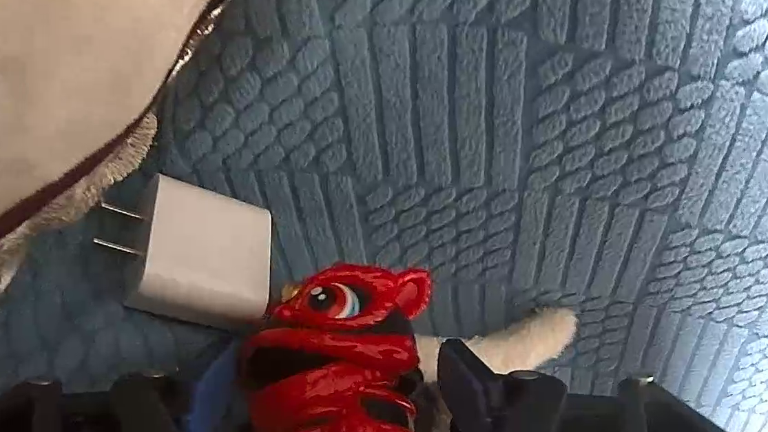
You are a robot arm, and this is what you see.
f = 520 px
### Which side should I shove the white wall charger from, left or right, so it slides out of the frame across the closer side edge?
Right.

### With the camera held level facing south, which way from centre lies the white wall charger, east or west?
East.

